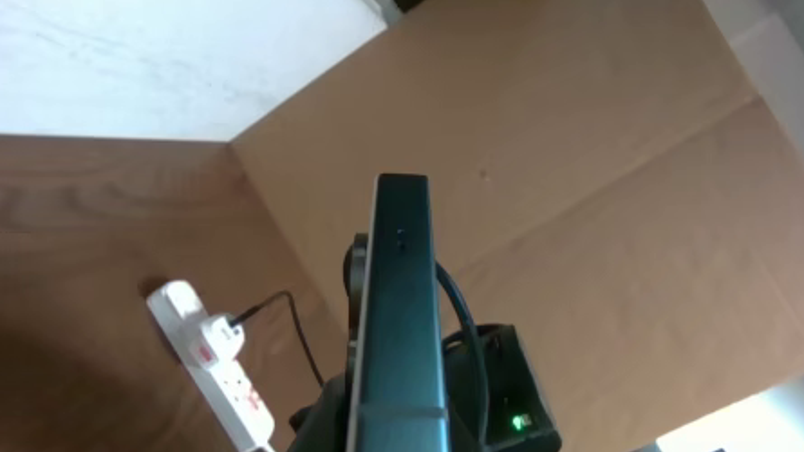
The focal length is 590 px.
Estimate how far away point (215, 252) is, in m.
0.829
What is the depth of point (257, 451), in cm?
67.1
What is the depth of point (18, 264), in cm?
51.9
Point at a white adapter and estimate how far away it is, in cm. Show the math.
Position in the image: (205, 337)
Endpoints: (171, 282), (269, 436)
Span in the image = √((269 - 171)² + (436 - 282)²) = 183 px
Physical span ≈ 20.5 cm
Depth = focal length · physical span / span in the image = 590 · 20.5 / 183 = 66.1 cm
